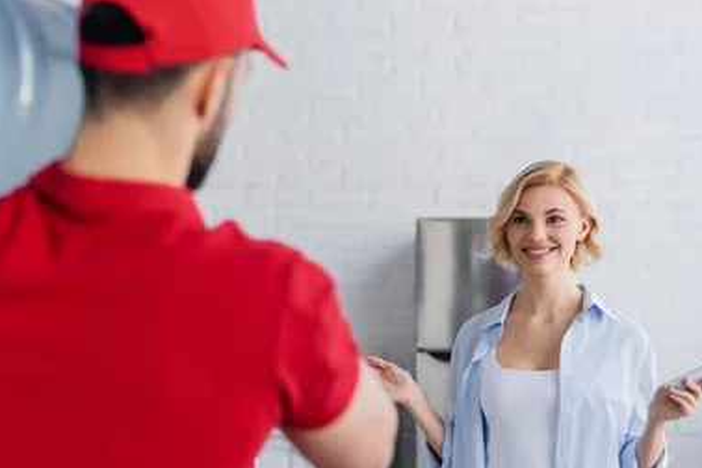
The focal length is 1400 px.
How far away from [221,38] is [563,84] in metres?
4.26

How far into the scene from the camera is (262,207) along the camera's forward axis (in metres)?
5.48

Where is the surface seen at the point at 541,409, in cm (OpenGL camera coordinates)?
(40, -37, -294)

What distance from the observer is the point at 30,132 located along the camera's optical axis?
45.8 inches

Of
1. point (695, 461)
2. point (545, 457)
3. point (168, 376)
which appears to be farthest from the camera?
point (695, 461)

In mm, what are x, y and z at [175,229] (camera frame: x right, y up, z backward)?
(-149, 4, -1188)

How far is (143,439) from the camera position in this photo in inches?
45.9

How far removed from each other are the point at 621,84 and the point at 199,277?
434 centimetres

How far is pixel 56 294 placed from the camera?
3.86 ft

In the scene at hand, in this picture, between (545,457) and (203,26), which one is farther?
(545,457)

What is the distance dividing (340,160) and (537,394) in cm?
259

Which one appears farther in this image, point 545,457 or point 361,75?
point 361,75

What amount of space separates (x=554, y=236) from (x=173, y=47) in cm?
199

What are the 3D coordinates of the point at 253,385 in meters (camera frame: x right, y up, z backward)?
(-0.08, -0.13, -1.17)

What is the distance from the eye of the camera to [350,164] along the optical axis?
5431 millimetres

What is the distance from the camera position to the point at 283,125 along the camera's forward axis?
5461 mm

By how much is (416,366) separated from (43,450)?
3791mm

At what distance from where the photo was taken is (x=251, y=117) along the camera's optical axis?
5474 millimetres

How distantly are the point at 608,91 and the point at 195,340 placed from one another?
4.34 m

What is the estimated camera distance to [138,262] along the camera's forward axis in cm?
117

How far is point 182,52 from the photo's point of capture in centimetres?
118

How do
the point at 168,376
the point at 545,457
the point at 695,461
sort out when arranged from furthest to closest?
the point at 695,461, the point at 545,457, the point at 168,376

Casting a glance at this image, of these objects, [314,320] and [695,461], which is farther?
[695,461]
